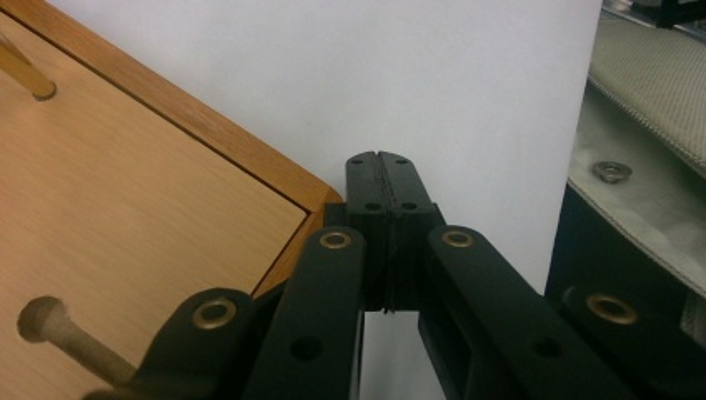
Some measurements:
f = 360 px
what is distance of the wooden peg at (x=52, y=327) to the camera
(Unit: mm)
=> 85
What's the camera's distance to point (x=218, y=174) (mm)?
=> 104
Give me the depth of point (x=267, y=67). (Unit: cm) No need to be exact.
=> 13
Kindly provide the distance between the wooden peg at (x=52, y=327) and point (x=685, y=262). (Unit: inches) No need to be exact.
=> 9
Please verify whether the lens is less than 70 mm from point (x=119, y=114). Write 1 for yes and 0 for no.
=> 0
